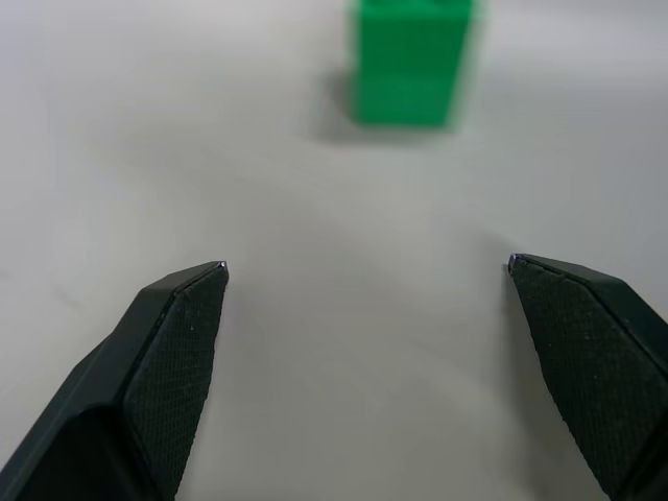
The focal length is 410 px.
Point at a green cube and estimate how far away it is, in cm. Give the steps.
Pixel: (411, 41)
Opposite edges: (356, 63), (459, 63)
Apparent span = 459 − 356 = 103 px
Physical span ≈ 2.7 cm
Depth = focal length × physical span / apparent span = 410 × 2.7 / 103 = 10.7 cm
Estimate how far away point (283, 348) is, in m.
0.094
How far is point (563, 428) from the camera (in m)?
0.082
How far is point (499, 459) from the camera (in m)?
0.080
